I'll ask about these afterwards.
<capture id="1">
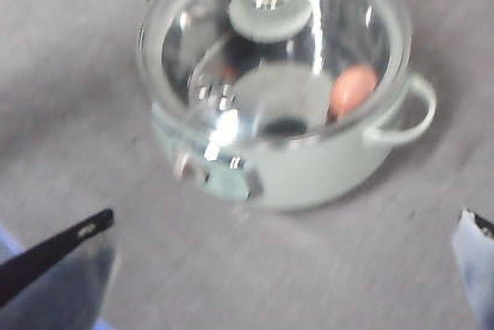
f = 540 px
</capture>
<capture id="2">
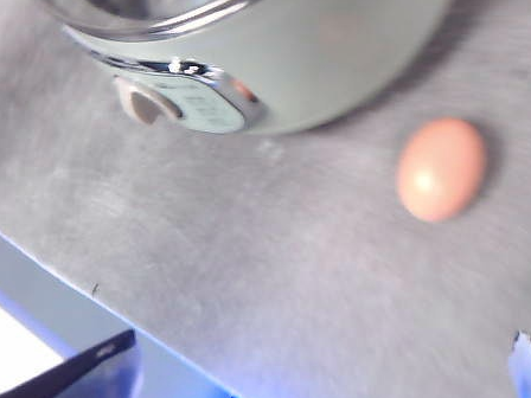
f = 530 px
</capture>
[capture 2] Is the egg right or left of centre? right
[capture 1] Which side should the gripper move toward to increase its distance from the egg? left
